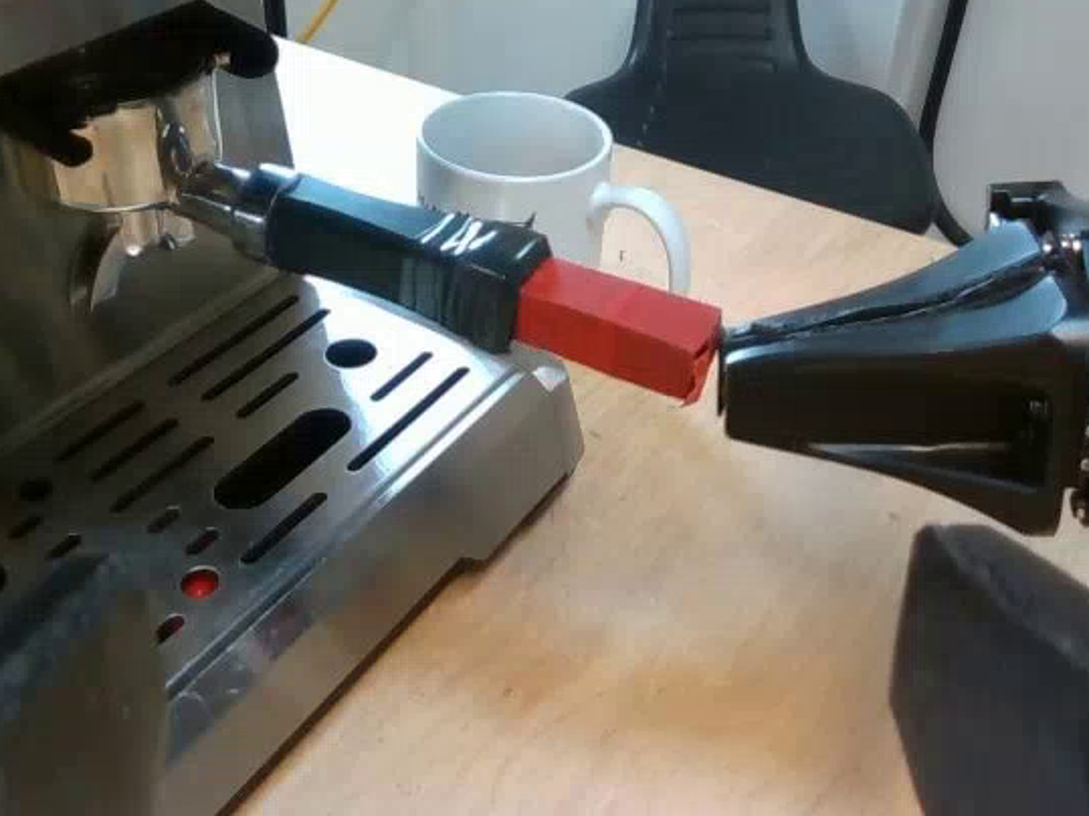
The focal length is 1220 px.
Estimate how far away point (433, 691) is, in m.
0.390
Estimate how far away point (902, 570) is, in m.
0.441
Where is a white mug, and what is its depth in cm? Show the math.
Pixel: (520, 158)
Edge pixels: (423, 124), (681, 224)
Size in the image = √((681 - 423)² + (224 - 124)²) = 277 px
Real size ≈ 11.7 cm
Distance = focal length × real size / size in the image = 1220 × 11.7 / 277 = 51.5 cm
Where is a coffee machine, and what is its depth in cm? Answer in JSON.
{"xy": [152, 473], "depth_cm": 38.5}
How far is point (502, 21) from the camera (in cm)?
149.5
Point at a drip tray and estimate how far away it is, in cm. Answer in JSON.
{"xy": [304, 463], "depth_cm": 40.6}
